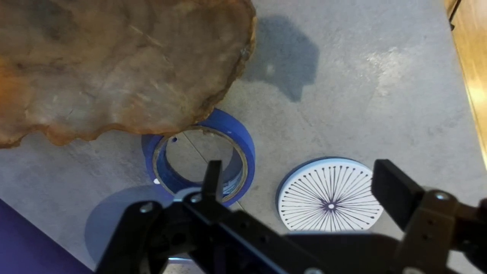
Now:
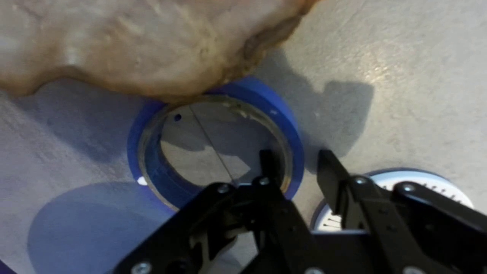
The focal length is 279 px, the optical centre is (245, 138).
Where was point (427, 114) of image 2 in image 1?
[332, 121]
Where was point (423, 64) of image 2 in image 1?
[320, 92]
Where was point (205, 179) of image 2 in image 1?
[198, 177]
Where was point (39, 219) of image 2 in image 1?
[92, 217]
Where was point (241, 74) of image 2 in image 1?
[203, 118]
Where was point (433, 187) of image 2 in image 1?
[347, 167]
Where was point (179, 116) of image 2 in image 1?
[175, 138]
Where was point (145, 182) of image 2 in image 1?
[158, 182]
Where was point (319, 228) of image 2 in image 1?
[280, 203]
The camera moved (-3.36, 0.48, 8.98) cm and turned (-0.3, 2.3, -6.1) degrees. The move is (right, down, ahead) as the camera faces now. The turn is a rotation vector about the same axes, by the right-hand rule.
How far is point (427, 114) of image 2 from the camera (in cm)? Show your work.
In image 1: (332, 121)
Lens distortion: small
Without the rotation = (332, 121) rotated by (0.3, -2.3, 6.1) degrees = (321, 128)
Parallax in x = 321 - 427 = -106 px
Pixels from centre = 321 - 245 = 76 px
Depth = (focal length · move right - pixels from centre · move ahead) / parallax = (279 · (-3.36) - 76 · 8.98) / (-106) = (-937.44 - 682.48) / (-106) = -1619.92 / (-106) = 15.3 cm
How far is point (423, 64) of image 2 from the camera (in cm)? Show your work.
In image 1: (320, 92)
Lens distortion: small
Without the rotation = (320, 92) rotated by (0.3, -2.3, 6.1) degrees = (313, 99)
Parallax in x = 313 - 423 = -110 px
Pixels from centre = 313 - 245 = 68 px
Depth = (focal length · move right - pixels from centre · move ahead) / parallax = (279 · (-3.36) - 68 · 8.98) / (-110) = (-937.44 - 610.64) / (-110) = -1548.08 / (-110) = 14.1 cm
